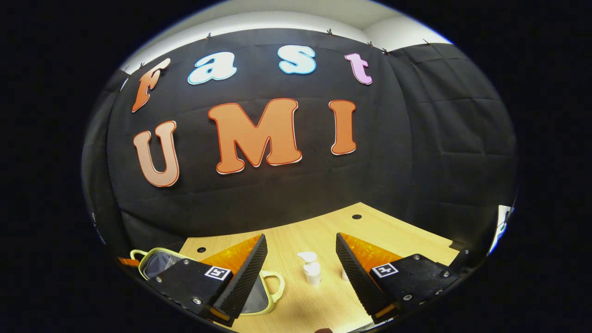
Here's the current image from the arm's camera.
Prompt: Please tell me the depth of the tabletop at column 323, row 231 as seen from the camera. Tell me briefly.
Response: Maybe 65.3 centimetres.

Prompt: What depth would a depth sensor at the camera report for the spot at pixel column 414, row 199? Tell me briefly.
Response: It's 81.9 centimetres away.

